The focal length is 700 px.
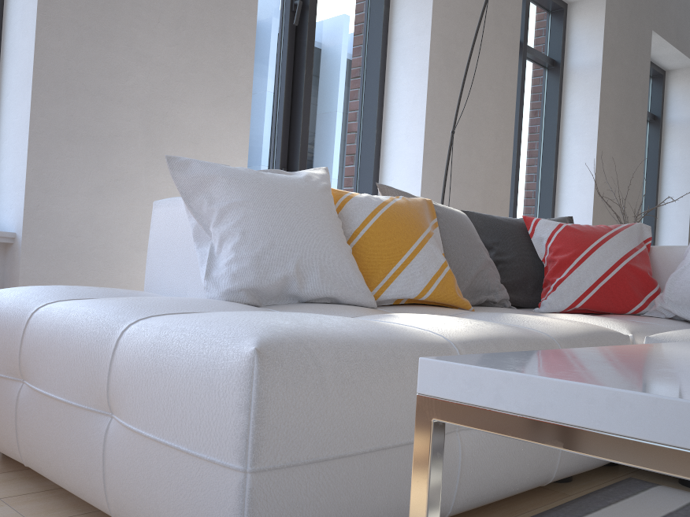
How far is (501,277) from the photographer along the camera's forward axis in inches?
111

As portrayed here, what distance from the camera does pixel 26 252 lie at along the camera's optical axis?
253 centimetres

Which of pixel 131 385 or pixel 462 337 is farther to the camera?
pixel 462 337

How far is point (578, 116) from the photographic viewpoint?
5984mm

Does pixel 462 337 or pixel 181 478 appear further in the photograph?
pixel 462 337

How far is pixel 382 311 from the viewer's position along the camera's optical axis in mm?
1968

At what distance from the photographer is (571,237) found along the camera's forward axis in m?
2.74

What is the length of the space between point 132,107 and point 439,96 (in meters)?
2.08

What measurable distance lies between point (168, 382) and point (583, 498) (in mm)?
1124

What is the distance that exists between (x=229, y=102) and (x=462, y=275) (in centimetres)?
140

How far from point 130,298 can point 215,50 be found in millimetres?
1882

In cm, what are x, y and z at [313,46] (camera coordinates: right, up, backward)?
(-18, 121, -399)

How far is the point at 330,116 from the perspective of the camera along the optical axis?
4279 mm

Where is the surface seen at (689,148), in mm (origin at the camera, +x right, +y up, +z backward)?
(3679, 1176, -7546)

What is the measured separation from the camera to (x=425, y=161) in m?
4.21

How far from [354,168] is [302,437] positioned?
3518mm

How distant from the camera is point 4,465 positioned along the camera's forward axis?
5.53ft

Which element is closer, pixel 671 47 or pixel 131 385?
pixel 131 385

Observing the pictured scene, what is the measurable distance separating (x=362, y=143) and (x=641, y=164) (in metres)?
3.34

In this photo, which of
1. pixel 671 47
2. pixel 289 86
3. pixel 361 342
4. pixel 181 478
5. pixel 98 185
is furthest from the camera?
pixel 671 47

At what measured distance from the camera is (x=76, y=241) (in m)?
2.67

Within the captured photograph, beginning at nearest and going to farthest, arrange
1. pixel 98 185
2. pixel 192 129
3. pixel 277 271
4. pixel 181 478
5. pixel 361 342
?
1. pixel 181 478
2. pixel 361 342
3. pixel 277 271
4. pixel 98 185
5. pixel 192 129

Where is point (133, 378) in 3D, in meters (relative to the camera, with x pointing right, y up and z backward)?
(-0.36, -0.21, -1.18)
